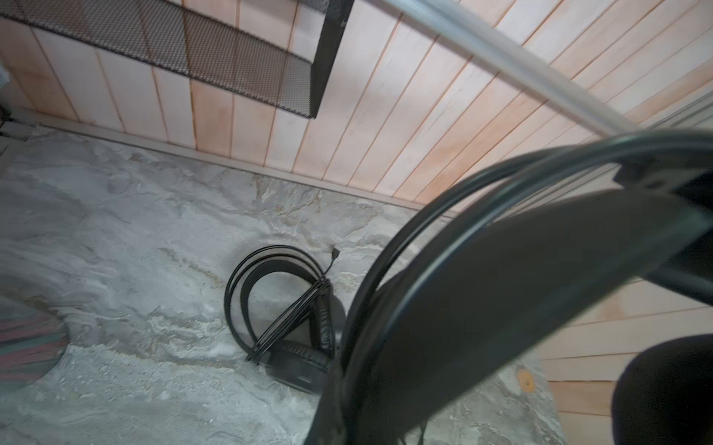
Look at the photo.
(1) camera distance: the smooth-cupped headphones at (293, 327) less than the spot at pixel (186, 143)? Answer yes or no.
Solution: Yes.
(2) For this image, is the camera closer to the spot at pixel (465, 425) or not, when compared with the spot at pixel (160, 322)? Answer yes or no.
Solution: No.
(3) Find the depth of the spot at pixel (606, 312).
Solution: 60.7 cm.
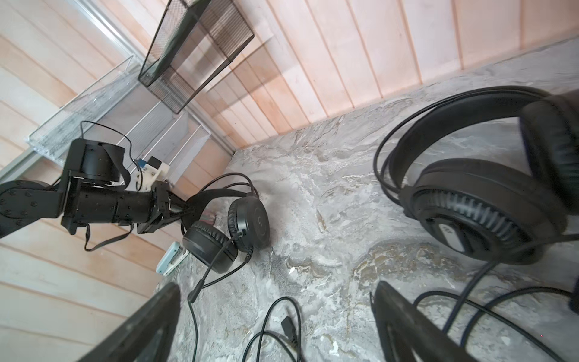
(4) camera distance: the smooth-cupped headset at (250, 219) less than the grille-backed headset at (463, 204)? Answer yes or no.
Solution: No.
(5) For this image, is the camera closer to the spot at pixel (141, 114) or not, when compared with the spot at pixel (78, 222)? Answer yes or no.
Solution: No.
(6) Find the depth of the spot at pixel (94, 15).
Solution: 62.2 cm.
